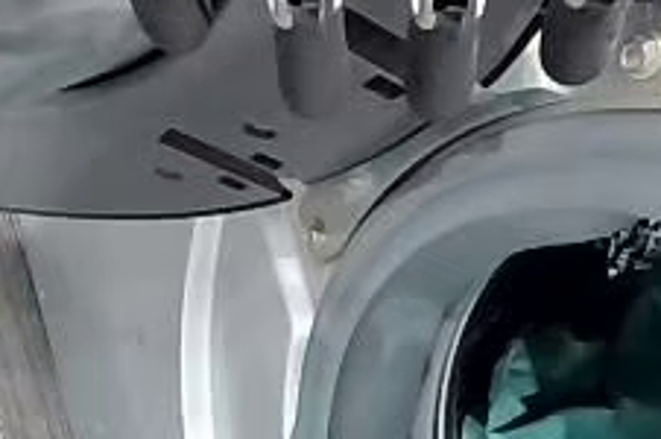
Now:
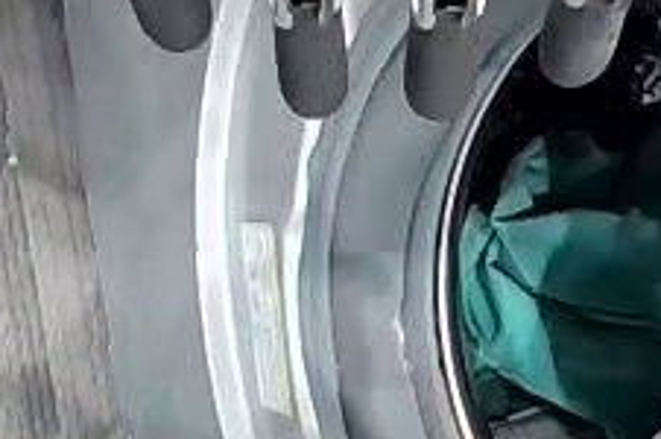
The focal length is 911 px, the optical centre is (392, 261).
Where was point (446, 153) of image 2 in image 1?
[428, 388]
